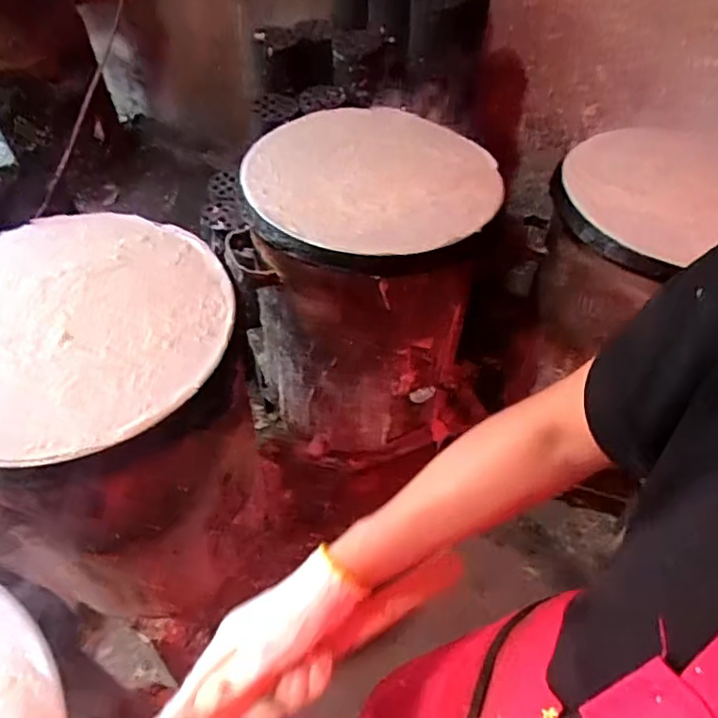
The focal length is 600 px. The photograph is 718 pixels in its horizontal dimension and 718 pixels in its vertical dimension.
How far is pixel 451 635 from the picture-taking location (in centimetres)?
125.7

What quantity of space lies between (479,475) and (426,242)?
0.430 metres

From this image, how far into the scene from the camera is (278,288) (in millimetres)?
910

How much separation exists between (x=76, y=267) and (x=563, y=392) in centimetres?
60.0

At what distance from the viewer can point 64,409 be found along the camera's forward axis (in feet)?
1.980

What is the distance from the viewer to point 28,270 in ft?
2.404

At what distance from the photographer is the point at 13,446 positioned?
57.8cm

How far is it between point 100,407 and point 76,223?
319mm

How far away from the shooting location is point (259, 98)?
1.337 meters

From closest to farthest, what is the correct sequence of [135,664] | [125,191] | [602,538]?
[135,664]
[602,538]
[125,191]

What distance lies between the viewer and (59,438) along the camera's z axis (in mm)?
586

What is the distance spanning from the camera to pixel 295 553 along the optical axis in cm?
140.1

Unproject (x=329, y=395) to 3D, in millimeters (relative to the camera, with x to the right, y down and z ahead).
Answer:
(-50, 63, 1030)

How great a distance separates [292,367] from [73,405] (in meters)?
0.466

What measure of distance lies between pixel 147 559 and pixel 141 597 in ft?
0.360

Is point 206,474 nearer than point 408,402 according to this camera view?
Yes

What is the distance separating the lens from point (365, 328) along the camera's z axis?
89.4 cm

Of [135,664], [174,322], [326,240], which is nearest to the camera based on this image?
[174,322]

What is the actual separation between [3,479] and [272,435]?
1.030 m

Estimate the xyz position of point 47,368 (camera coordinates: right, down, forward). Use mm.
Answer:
(-329, 10, 636)

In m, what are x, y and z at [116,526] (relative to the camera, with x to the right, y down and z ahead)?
(-0.292, 0.203, 0.726)

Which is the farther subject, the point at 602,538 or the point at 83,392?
the point at 602,538

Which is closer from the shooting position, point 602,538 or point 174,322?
point 174,322
